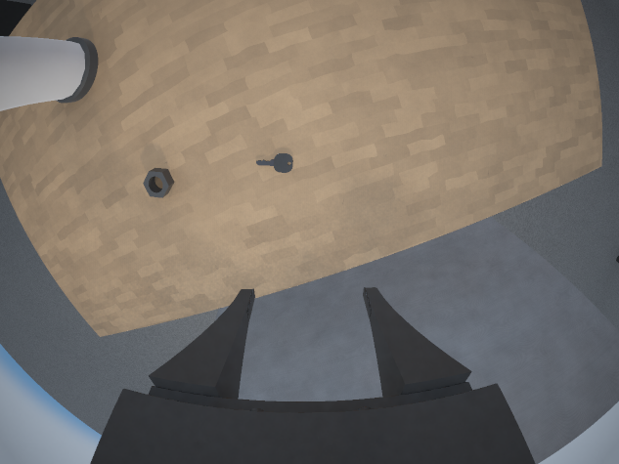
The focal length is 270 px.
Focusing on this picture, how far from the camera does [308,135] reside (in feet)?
0.935

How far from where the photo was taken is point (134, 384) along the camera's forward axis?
1.638 m

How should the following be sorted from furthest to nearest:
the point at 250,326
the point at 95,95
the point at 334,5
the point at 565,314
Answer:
the point at 250,326 → the point at 565,314 → the point at 95,95 → the point at 334,5

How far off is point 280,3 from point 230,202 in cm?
23.9

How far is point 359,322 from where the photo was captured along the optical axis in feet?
2.325

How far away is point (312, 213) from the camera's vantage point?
1.071ft

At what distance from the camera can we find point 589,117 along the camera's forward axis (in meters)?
0.258

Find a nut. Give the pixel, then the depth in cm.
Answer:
(153, 185), 29.3 cm

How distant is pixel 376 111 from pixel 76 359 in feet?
9.001

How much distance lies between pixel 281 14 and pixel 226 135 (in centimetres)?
15.0

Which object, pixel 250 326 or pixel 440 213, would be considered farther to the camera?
pixel 250 326

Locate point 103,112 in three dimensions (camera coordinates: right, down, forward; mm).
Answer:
(-262, -152, 252)

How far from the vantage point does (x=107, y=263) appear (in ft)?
1.146

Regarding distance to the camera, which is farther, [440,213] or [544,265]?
[544,265]

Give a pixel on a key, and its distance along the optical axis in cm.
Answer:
(279,162), 29.4 cm

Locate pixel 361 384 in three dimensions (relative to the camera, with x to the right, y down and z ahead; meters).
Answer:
(0.117, 0.344, 0.540)

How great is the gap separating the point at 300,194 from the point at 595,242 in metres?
2.290

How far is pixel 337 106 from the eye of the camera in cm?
27.2

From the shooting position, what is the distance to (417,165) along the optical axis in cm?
30.3
